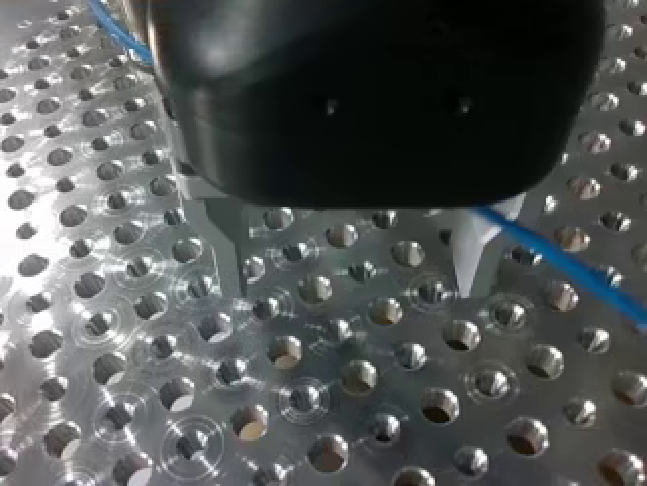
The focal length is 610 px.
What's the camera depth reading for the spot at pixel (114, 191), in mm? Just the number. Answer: 194
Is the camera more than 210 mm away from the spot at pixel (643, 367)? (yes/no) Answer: no
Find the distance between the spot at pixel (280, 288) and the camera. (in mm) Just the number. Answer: 168
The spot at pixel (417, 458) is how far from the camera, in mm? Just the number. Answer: 138
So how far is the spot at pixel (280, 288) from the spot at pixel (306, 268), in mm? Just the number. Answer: 10
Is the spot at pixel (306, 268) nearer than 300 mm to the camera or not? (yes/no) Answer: yes
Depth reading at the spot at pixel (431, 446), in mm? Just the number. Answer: 140
